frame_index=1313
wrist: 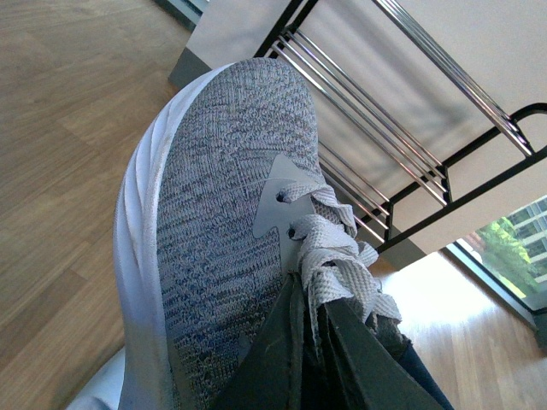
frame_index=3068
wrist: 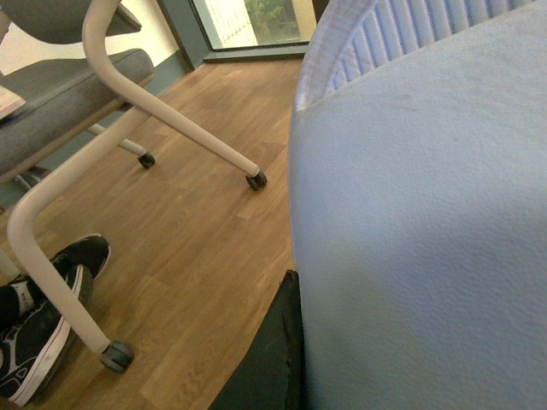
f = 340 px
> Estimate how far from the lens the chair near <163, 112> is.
59.2 centimetres.
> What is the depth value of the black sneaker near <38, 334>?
63.5 centimetres.
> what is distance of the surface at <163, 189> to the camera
104.8 centimetres.
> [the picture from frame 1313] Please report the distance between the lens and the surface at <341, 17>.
67.8 centimetres.
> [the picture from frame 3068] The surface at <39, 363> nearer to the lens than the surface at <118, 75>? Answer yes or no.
No.
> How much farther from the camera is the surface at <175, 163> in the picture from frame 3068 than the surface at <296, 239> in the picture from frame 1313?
103.0 centimetres.
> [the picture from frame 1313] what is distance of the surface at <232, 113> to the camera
13.8 centimetres.
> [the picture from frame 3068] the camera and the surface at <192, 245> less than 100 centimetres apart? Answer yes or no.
Yes.
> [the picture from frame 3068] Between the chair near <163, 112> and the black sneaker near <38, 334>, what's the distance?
47.7 centimetres.
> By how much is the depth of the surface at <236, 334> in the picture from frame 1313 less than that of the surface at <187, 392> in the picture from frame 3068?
48.5 centimetres.
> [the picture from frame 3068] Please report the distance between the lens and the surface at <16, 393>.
59.1 centimetres.
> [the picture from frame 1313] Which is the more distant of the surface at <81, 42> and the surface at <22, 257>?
The surface at <81, 42>.
